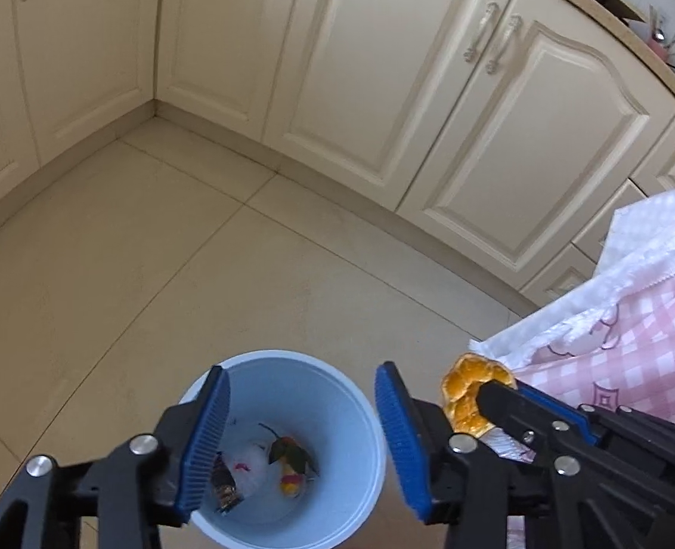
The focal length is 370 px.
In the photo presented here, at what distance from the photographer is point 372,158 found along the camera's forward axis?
85.5cm

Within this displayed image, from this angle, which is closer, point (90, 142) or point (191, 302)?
point (191, 302)

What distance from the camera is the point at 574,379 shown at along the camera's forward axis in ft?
0.667

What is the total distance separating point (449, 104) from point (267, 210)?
51.3 cm

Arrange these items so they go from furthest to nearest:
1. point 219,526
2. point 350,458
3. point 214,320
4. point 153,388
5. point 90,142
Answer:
point 90,142 > point 214,320 > point 153,388 > point 350,458 > point 219,526

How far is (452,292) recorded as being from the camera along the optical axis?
964 millimetres

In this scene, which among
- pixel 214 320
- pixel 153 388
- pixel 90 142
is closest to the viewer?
pixel 153 388

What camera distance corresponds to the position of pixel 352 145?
0.852m

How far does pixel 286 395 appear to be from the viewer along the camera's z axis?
492 millimetres

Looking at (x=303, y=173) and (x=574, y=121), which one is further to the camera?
(x=303, y=173)

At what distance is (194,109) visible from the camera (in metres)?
0.941

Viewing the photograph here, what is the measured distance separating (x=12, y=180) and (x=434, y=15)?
99.2 centimetres

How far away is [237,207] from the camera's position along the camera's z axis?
0.890 meters

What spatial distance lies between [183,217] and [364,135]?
1.544ft

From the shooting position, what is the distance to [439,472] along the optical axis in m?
0.072

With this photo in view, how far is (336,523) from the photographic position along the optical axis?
360 millimetres

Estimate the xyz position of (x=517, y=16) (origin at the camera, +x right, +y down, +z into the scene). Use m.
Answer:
(0.347, -0.474, 0.495)

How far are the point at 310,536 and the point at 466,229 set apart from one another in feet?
2.490

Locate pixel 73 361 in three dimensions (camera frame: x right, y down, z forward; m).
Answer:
(-0.489, 0.163, 0.543)

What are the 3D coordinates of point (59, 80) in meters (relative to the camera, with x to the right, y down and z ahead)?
(-0.625, -0.457, 0.575)

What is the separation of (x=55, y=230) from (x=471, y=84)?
0.977 metres

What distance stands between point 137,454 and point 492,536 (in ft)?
0.248

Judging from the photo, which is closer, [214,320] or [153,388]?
[153,388]
